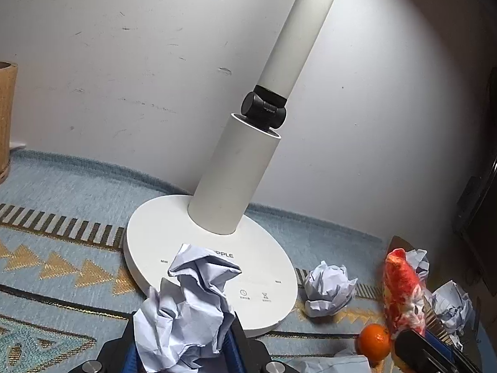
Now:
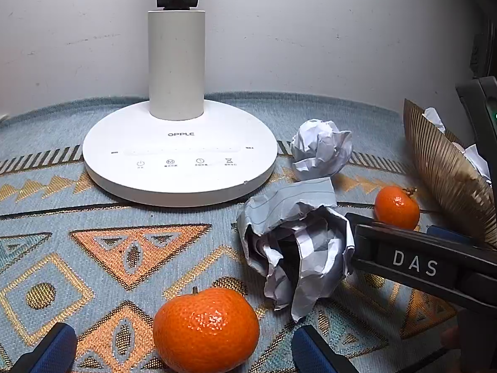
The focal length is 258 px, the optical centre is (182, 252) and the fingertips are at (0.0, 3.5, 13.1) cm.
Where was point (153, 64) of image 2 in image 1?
[214, 171]
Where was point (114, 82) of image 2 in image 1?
[150, 159]
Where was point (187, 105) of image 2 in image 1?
[229, 221]
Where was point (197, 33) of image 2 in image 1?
[266, 158]
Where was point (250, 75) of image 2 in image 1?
[273, 192]
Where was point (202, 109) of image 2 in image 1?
[236, 226]
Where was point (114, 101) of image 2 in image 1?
[145, 179]
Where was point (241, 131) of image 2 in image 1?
[270, 261]
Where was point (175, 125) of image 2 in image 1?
[214, 239]
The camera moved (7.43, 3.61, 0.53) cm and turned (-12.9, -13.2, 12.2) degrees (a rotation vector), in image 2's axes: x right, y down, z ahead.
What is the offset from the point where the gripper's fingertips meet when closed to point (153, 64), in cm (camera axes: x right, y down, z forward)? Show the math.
Match in image 1: (214, 171)
Lens distortion: too large to triangulate
Depth by eye: about 16.7 cm
Right of the camera: about -2.3 cm
Down from the camera: about -15.2 cm
From the fingertips = (right, down, depth) - fingertips = (-2.3, -15.2, 16.7) - (0.0, 3.5, 13.1) = (-2.3, -18.7, 3.6) cm
Between the fingers? no
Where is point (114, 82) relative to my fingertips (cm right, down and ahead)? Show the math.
Match in image 1: (150, 159)
Lens distortion: too large to triangulate
Depth by eye: about 23.5 cm
Right of the camera: about -7.6 cm
Down from the camera: about -18.9 cm
From the fingertips = (right, down, depth) - fingertips = (-7.6, -18.9, 23.5) - (0.0, 3.5, 13.1) = (-7.6, -22.4, 10.4) cm
Between the fingers? no
